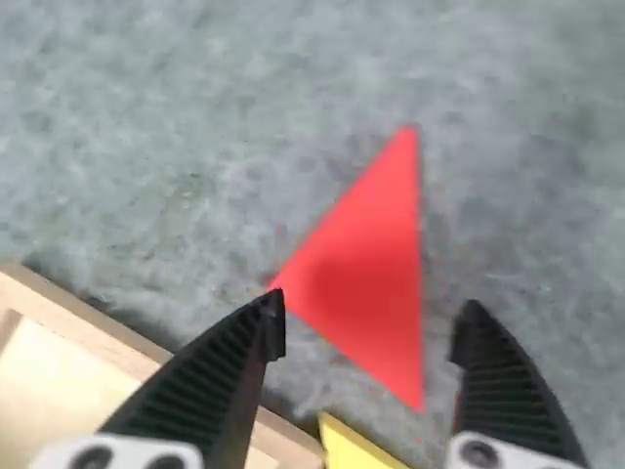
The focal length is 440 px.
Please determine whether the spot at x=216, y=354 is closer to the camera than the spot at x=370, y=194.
yes
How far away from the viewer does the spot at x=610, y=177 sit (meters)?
0.146
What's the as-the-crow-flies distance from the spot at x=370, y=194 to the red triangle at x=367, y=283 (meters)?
0.030
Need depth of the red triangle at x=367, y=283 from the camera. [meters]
0.148
